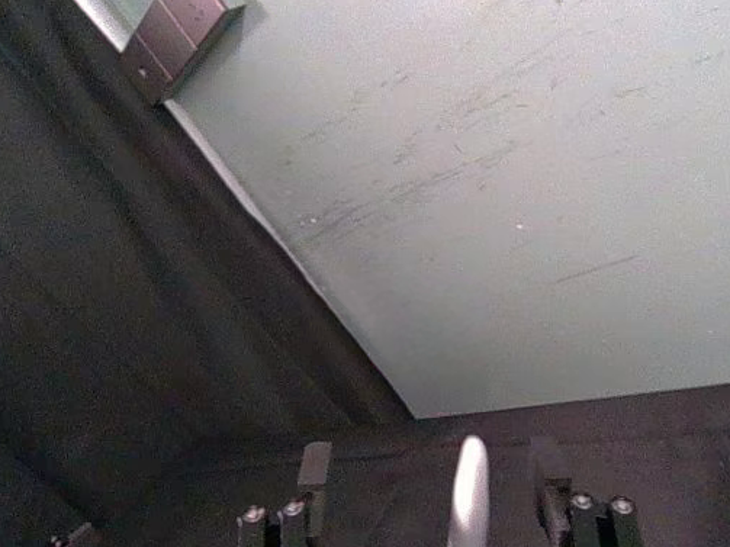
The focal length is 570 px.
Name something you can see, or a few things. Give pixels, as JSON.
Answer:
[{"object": "spoon", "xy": [469, 496]}]

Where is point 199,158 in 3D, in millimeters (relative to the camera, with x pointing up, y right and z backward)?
(189, -271, -946)

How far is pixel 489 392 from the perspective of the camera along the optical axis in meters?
0.932

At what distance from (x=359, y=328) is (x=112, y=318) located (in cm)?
40.0

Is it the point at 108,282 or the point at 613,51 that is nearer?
the point at 613,51

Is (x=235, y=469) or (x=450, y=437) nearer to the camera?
(x=450, y=437)

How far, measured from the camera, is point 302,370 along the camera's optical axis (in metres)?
1.016

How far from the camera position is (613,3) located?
52.3cm

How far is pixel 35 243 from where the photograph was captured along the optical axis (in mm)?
873

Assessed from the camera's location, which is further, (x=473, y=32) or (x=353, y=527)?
(x=473, y=32)

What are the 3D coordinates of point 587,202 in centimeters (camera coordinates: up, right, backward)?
(8.3, 26.1, -65.5)

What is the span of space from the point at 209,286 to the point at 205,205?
0.443ft

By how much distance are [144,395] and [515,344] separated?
0.592 meters

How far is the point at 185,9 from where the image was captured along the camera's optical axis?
0.760 meters

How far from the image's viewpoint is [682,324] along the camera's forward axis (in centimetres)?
68.0

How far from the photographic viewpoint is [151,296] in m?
0.937

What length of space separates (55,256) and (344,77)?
1.700 feet

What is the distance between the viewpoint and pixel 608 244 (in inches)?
26.42
